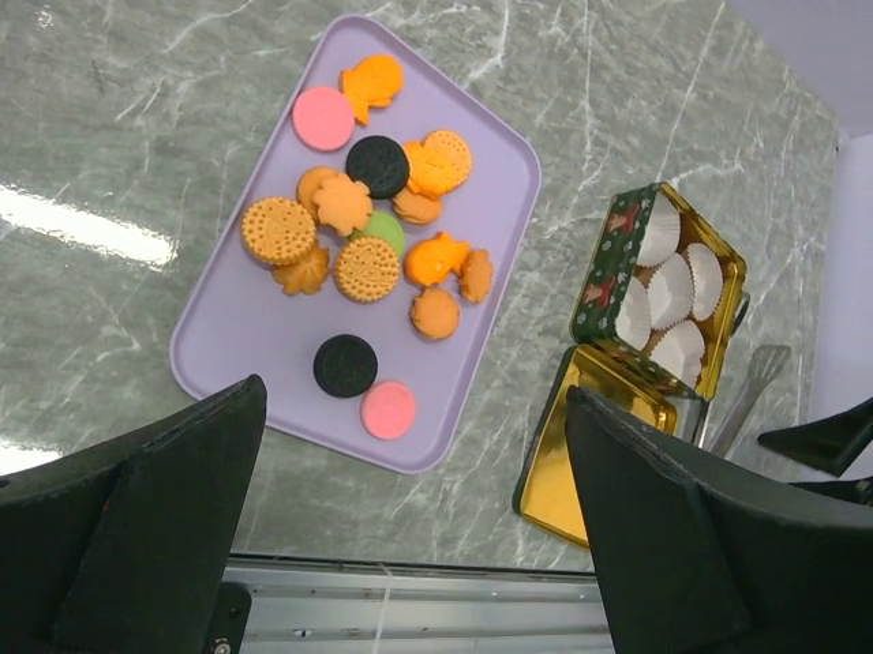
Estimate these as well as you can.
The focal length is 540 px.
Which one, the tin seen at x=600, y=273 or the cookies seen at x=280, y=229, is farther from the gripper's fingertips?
The tin
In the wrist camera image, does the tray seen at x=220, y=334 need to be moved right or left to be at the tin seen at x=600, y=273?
Right
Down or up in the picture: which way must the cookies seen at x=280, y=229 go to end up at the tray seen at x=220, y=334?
Down
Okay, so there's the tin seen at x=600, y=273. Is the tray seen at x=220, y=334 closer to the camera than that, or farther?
Closer
